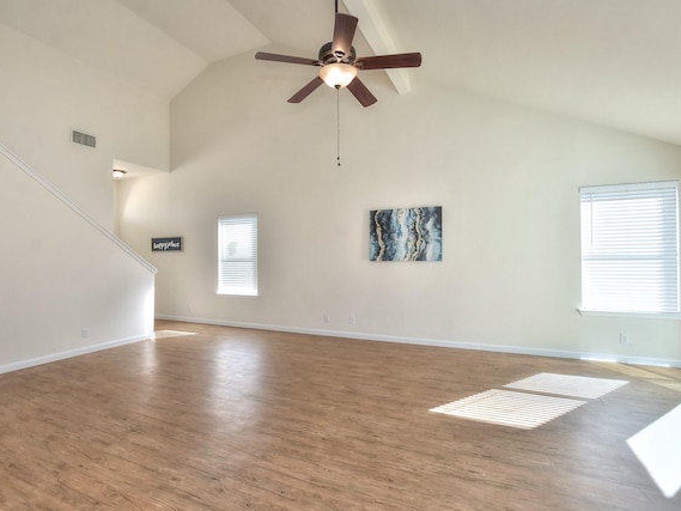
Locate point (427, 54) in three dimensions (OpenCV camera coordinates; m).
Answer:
(1.05, -2.43, 4.58)

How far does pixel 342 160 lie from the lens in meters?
6.03

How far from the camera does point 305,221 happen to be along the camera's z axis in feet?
20.7

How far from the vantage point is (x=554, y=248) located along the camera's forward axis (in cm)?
485

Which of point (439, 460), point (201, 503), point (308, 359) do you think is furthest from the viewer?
point (308, 359)

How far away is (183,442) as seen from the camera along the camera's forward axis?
8.55ft

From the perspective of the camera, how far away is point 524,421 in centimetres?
299

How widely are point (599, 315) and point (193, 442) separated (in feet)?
15.4

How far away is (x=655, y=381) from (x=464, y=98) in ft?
13.1

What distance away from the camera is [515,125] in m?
5.00

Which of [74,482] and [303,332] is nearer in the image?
[74,482]

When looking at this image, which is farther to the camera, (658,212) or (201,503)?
(658,212)

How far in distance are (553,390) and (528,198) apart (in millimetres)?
2448

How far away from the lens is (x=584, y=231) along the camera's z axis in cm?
474

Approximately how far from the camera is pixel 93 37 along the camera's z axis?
5.91 meters

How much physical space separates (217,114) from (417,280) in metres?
4.89

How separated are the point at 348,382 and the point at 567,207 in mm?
3469

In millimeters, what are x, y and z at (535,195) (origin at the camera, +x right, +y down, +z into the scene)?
(2511, -773, 4928)

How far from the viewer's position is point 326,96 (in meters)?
6.12

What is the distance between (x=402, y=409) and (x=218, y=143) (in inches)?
233

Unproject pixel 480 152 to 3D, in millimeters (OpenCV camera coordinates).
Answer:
(1904, -1405, 5188)

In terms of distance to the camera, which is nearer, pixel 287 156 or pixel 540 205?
pixel 540 205

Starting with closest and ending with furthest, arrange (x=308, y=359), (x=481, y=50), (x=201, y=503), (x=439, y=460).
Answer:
(x=201, y=503)
(x=439, y=460)
(x=481, y=50)
(x=308, y=359)
